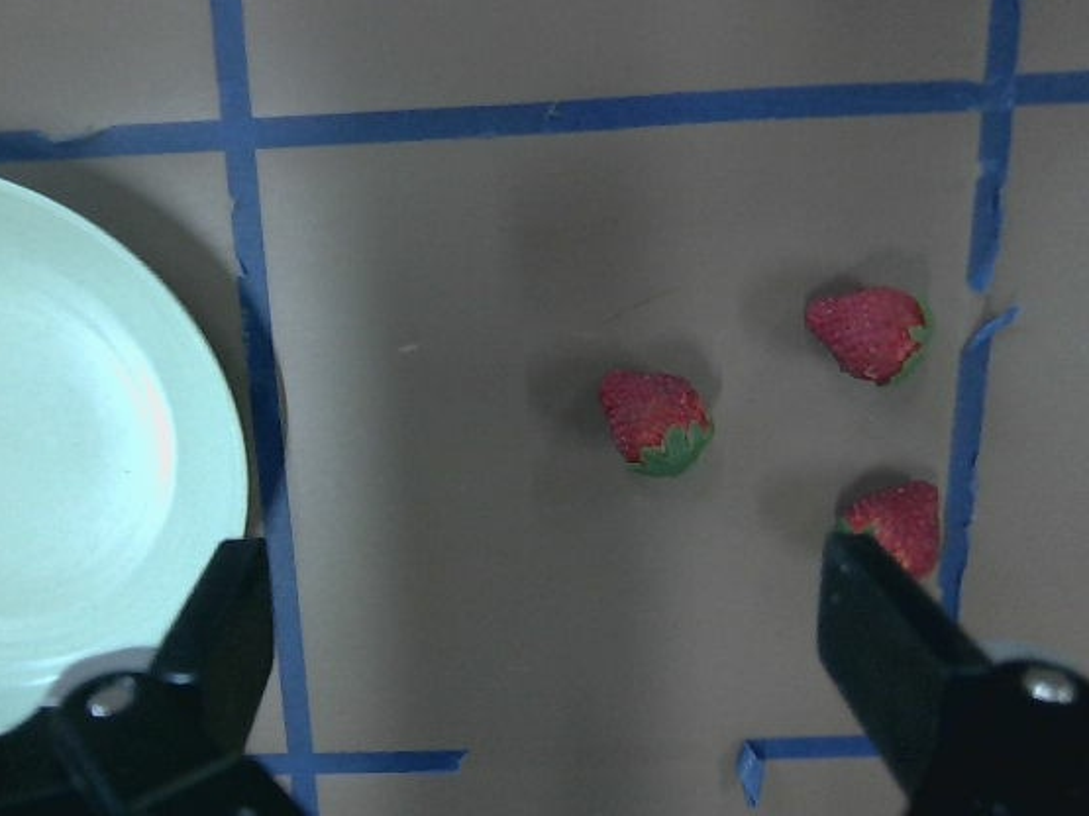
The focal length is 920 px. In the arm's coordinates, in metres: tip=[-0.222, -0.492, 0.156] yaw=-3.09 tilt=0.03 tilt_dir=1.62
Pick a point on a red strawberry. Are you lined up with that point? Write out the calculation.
Red strawberry: at (660, 422)
Where the gripper would land: (521, 350)
Error right in the picture: about 0.042 m
Error up in the picture: about -0.016 m
Picture right, in the arm's axes = (cos(yaw), sin(yaw)) = (cos(-3.09), sin(-3.09)) = (-0.999, -0.052)
Picture up, in the arm's axes = (-sin(yaw), cos(yaw)) = (0.052, -0.999)
Move = error right * picture right + error up * picture up = 0.042 * (-0.999, -0.052) + (-0.016) * (0.052, -0.999) = (-0.043, 0.014) m
Target = tip + move = (-0.222, -0.492) + (-0.043, 0.014) = (-0.265, -0.478) m
Length of the move = sqrt((-0.043)^2 + 0.014^2) = 0.045 m
Lined up (within 0.02 m)? 0.045 >= 0.02, so no
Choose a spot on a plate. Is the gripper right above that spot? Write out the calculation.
Plate: at (40, 458)
Where the gripper would land: (521, 350)
Error right in the picture: about -0.163 m
Error up in the picture: about -0.033 m
Picture right, in the arm's axes = (cos(yaw), sin(yaw)) = (cos(-3.09), sin(-3.09)) = (-0.999, -0.052)
Picture up, in the arm's axes = (-sin(yaw), cos(yaw)) = (0.052, -0.999)
Move = error right * picture right + error up * picture up = -0.163 * (-0.999, -0.052) + (-0.033) * (0.052, -0.999) = (0.161, 0.041) m
Target = tip + move = (-0.222, -0.492) + (0.161, 0.041) = (-0.061, -0.451) m
Length of the move = sqrt(0.161^2 + 0.041^2) = 0.166 m
Lined up (within 0.02 m)? 0.166 >= 0.02, so no
